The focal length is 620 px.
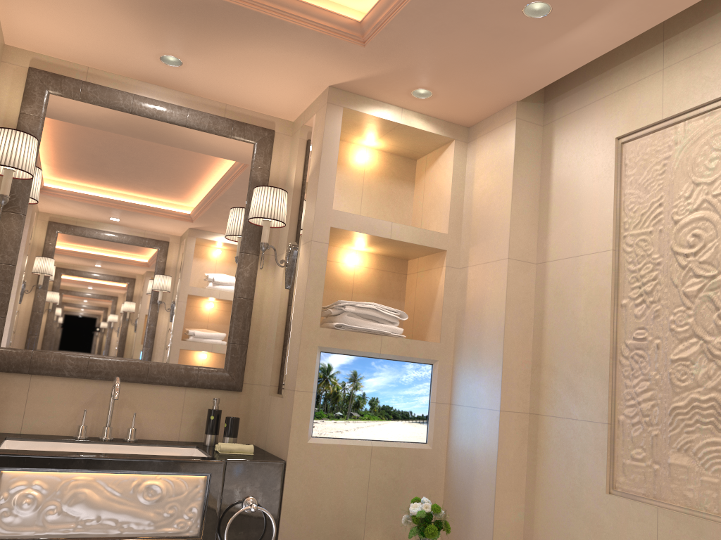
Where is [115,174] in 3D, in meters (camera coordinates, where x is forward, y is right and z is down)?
(2.84, -1.12, -0.44)

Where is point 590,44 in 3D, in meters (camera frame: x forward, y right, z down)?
(2.29, 0.84, -0.83)

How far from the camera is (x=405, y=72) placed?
104 inches

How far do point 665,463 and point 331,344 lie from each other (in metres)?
1.33

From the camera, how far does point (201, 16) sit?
236cm

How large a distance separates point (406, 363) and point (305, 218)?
80 centimetres

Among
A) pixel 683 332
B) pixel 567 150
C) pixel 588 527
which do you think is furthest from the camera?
pixel 567 150

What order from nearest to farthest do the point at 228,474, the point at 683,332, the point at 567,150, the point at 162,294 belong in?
1. the point at 683,332
2. the point at 228,474
3. the point at 567,150
4. the point at 162,294

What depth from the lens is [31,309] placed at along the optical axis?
104 inches

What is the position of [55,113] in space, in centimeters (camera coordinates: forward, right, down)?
(276, -135, -69)

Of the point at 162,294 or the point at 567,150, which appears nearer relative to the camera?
the point at 567,150

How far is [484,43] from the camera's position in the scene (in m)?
2.35

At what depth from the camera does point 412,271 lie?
3257 mm

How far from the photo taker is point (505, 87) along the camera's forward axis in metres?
2.68

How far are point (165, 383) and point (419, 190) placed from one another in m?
1.61

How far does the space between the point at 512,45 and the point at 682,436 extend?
1.50 m

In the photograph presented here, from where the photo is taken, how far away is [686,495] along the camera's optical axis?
195cm

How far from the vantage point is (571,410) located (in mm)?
2404

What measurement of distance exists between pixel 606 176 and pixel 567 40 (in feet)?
1.77

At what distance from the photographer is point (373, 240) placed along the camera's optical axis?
2.92 metres

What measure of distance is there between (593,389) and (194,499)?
1.55 m

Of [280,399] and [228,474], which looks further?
[280,399]

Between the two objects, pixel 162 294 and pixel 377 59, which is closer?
pixel 377 59
